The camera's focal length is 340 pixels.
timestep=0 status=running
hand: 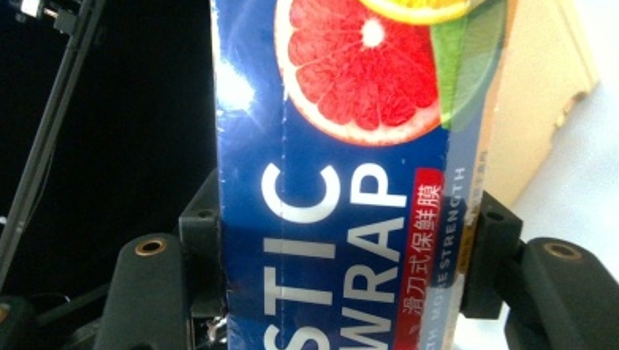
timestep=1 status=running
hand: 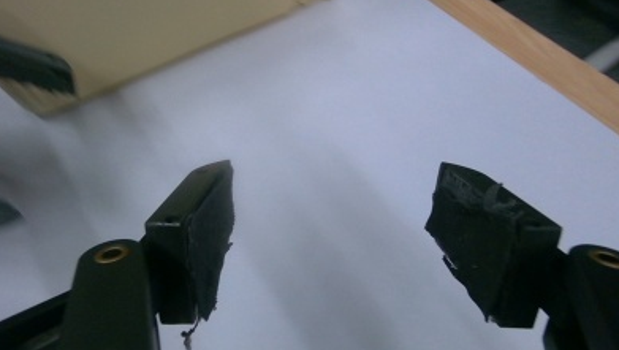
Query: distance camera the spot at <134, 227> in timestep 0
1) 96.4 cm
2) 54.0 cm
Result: 1) 96.4 cm
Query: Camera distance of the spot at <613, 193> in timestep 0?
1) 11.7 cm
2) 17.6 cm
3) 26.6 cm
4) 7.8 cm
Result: 3) 26.6 cm
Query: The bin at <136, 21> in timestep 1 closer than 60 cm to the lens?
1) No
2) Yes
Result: 2) Yes
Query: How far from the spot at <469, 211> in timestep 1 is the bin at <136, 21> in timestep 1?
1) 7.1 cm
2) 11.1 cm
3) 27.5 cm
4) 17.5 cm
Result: 3) 27.5 cm
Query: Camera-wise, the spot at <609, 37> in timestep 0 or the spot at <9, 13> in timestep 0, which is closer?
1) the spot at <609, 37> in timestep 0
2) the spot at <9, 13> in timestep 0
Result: 1) the spot at <609, 37> in timestep 0
